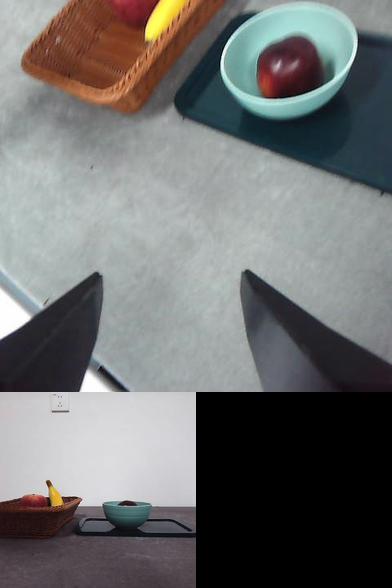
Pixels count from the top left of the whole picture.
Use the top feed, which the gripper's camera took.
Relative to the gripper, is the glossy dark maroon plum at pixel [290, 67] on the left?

no

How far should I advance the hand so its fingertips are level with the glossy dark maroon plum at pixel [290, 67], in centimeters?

25

